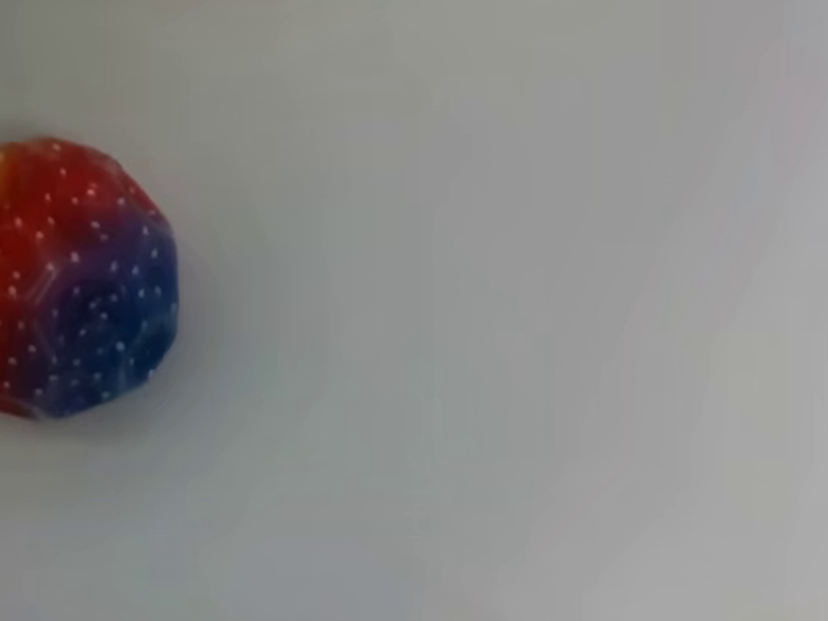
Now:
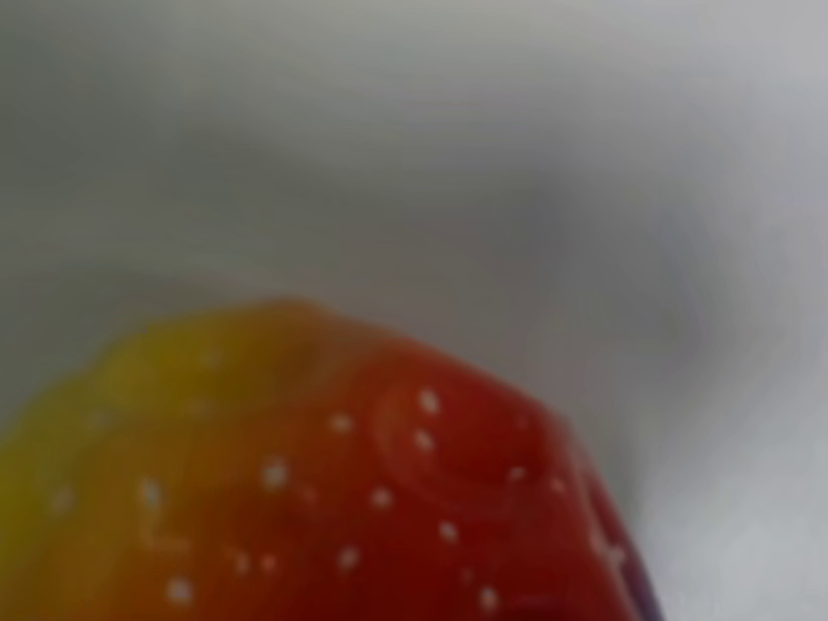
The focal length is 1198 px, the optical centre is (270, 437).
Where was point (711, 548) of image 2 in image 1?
[251, 268]
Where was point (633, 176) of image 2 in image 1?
[182, 126]
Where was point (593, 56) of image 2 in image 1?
[157, 85]
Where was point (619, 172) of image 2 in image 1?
[177, 125]
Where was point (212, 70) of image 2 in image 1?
[14, 114]
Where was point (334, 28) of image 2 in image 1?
[57, 92]
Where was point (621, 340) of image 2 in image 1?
[193, 189]
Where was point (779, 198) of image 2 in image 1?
[241, 125]
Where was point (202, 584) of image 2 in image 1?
out of view
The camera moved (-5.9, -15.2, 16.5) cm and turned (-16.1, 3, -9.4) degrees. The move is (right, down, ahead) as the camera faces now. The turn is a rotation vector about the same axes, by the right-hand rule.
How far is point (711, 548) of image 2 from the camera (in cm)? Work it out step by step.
Match in image 1: (251, 268)
Lens distortion: small
Without the rotation = (251, 268) rotated by (16.1, -3, 9.4) degrees = (243, -105)
Disparity in y = -105 - 548 = -653 px
Pixels from centre = -105 - 437 = -542 px
Depth = (focal length * move down - pixels from centre * move ahead) / disparity = (1198 * (-15.2) - (-542) * 16.5) / (-653) = (-18209.6 - (-8943)) / (-653) = -9266.6 / (-653) = 14.2 cm
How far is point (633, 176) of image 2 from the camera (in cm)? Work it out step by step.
Match in image 1: (182, 126)
Lens distortion: small
Without the rotation = (182, 126) rotated by (16.1, -3, 9.4) degrees = (192, -292)
Disparity in y = -292 - 176 = -468 px
Pixels from centre = -292 - 437 = -729 px
Depth = (focal length * move down - pixels from centre * move ahead) / disparity = (1198 * (-15.2) - (-729) * 16.5) / (-468) = (-18209.6 - (-12028.5)) / (-468) = -6181.1 / (-468) = 13.2 cm
